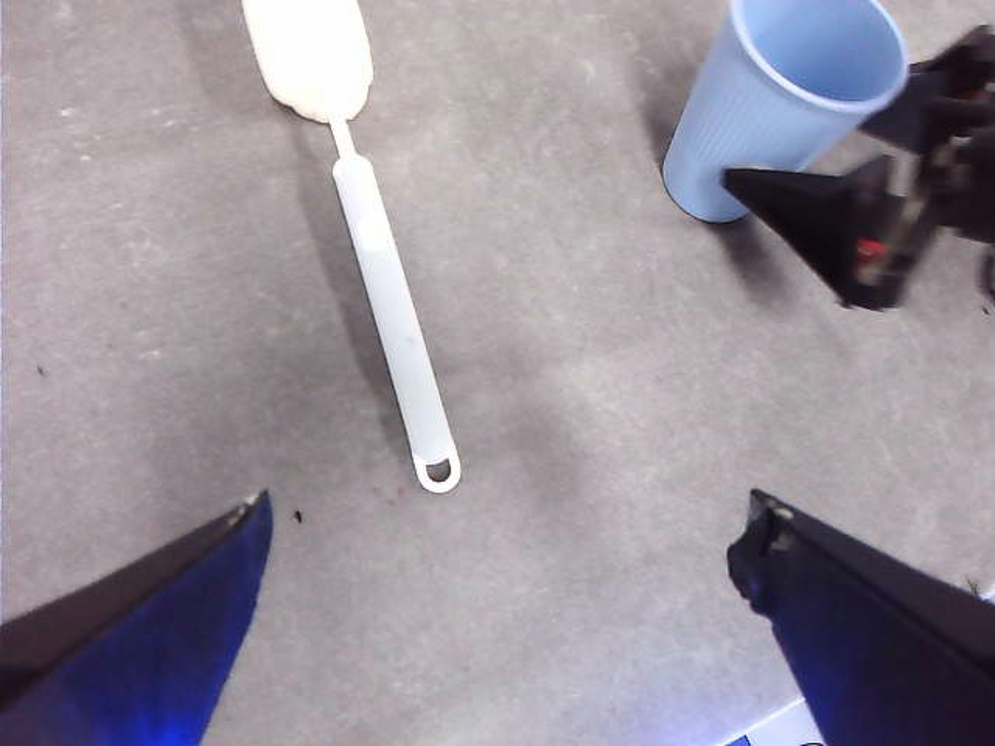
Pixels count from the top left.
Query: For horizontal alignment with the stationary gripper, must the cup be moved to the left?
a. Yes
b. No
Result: a
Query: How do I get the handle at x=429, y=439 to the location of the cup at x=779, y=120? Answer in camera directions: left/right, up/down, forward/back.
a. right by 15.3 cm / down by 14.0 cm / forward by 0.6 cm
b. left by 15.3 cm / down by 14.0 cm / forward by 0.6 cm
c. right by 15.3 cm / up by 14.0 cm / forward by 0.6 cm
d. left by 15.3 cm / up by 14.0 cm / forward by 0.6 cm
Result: c
